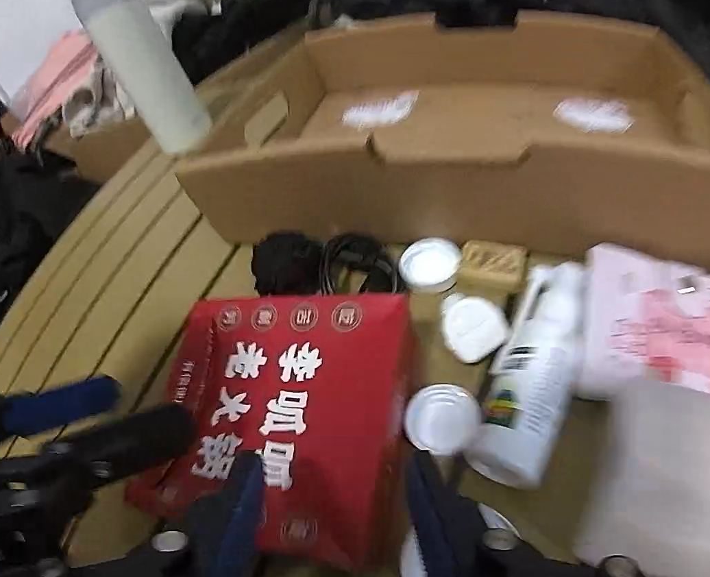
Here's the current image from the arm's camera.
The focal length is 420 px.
Q1. Along the viewing direction, how far away is pixel x=28, y=401 (centimeters)? A rough figure will do. Answer in JSON.
A1. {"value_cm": 13}

Q2. farther from camera: pixel x=120, y=53 or pixel x=633, y=386? Answer in JSON.
A2. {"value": "pixel x=120, y=53"}

Q3. Pixel x=565, y=547 is less than 8 centimeters from camera, true? Answer in JSON.
A3. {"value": false}

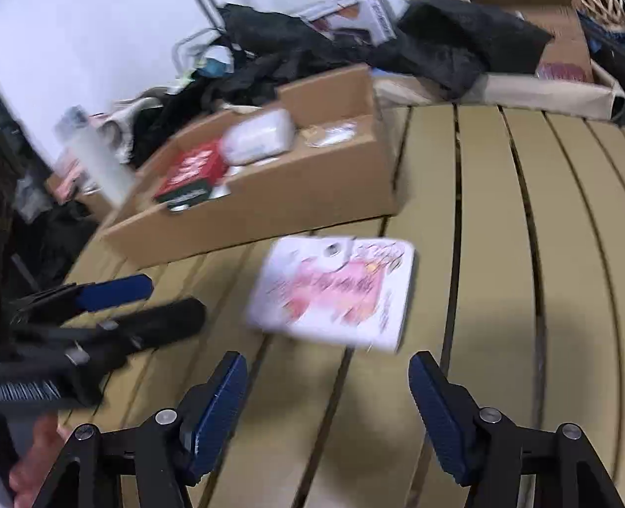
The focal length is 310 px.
Q4. Along the viewing direction, how far away is pixel x=349, y=167 (centimeters)? A rough figure will do. Answer in JSON.
A4. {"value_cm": 20}

Q5. farther from camera: pixel x=230, y=372 or pixel x=306, y=319? Answer in JSON.
A5. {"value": "pixel x=306, y=319"}

Q6. Pixel x=381, y=309 is less than 9 centimeters from camera, true? Answer in JSON.
A6. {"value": false}

